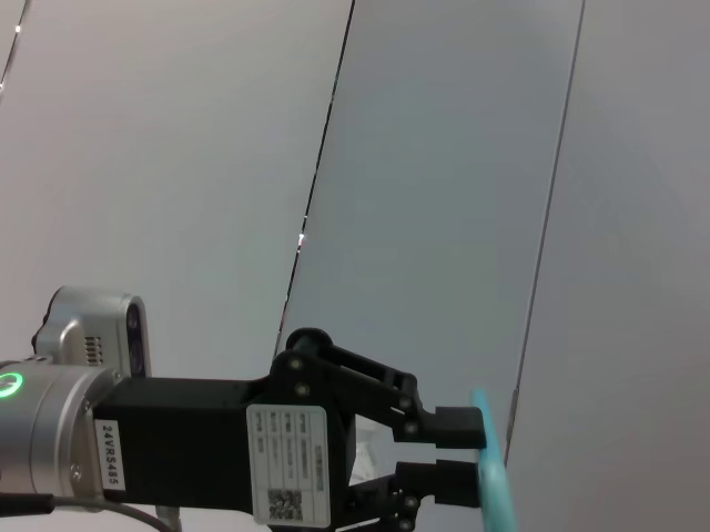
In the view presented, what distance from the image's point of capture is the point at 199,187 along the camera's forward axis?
845mm

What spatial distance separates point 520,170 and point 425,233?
0.435 feet

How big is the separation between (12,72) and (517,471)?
64.9 cm

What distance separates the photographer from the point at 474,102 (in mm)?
759

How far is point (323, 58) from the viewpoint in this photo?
95.9 cm

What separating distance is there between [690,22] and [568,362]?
0.315 m

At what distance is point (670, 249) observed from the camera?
550mm

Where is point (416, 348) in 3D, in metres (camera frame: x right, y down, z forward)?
(0.058, 0.088, 0.727)

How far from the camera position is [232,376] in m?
0.881

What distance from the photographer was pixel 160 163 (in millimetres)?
814

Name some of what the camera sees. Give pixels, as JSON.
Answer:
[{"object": "blue handle", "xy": [494, 483]}]

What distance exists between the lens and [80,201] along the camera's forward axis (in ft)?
2.494

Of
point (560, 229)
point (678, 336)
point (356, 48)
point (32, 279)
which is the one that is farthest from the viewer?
point (356, 48)

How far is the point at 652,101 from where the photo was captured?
23.48 inches

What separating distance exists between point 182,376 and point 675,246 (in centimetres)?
57.9

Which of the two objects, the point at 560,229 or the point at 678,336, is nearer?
the point at 678,336

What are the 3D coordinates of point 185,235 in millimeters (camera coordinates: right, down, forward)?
(-220, -40, 836)

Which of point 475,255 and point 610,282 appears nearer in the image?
point 610,282
